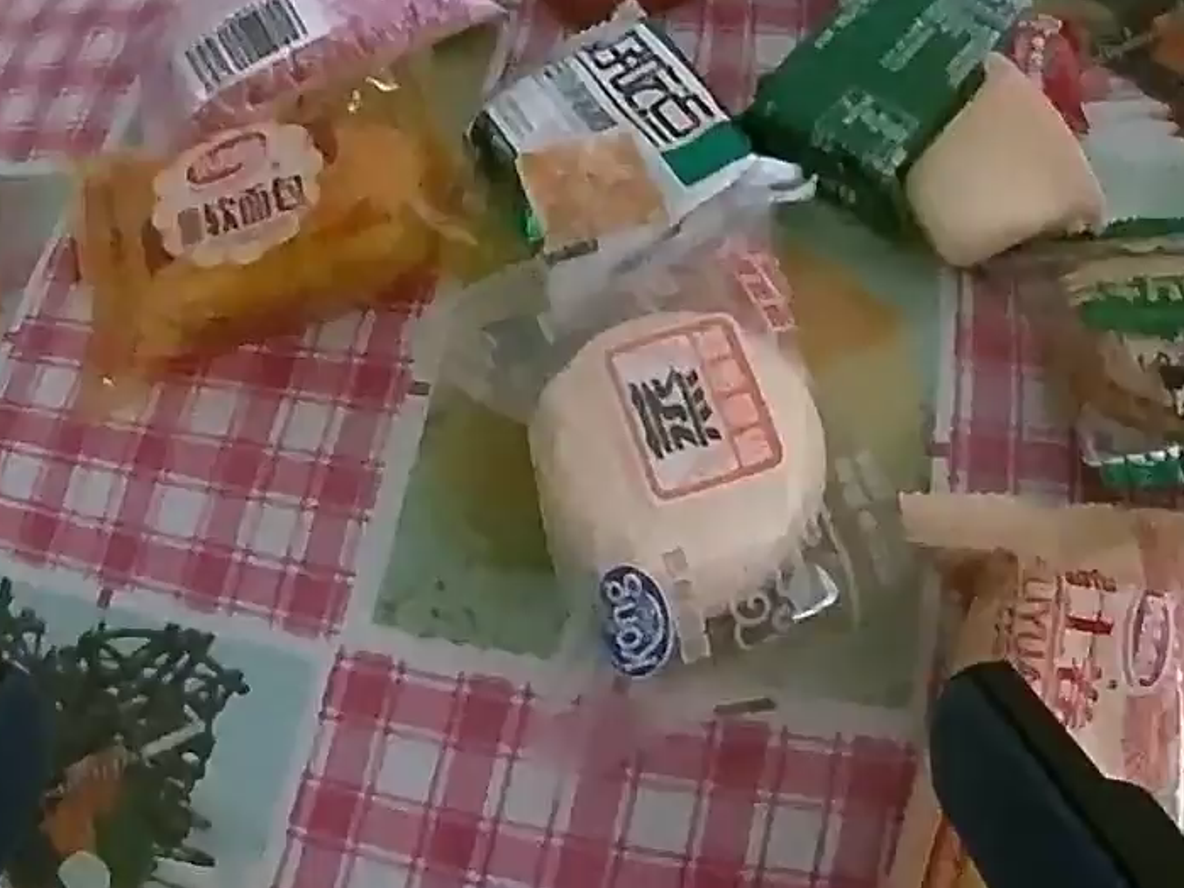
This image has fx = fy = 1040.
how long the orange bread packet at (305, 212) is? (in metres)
About 0.093 metres.
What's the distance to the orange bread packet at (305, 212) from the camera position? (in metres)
About 0.226 metres.
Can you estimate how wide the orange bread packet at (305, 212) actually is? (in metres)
About 0.049 metres.
